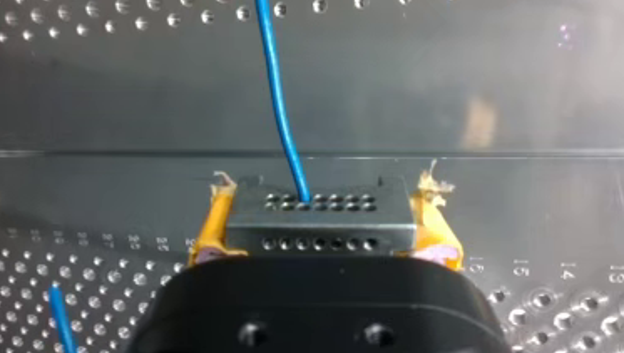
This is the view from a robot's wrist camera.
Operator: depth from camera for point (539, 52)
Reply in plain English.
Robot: The range from the camera to point (539, 52) is 0.205 metres.
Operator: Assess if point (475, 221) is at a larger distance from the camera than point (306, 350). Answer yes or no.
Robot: Yes.
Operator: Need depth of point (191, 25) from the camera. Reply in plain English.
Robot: In camera coordinates, point (191, 25) has a depth of 0.255 metres.
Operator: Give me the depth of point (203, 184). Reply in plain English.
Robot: The picture puts point (203, 184) at a depth of 0.279 metres.
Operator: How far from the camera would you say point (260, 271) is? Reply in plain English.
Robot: The distance from the camera to point (260, 271) is 0.084 metres.
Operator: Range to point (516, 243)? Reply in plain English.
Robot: The range from the camera to point (516, 243) is 0.229 metres.
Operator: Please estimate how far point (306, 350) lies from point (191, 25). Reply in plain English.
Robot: Going straight from point (306, 350) to point (191, 25) covers 0.220 metres.
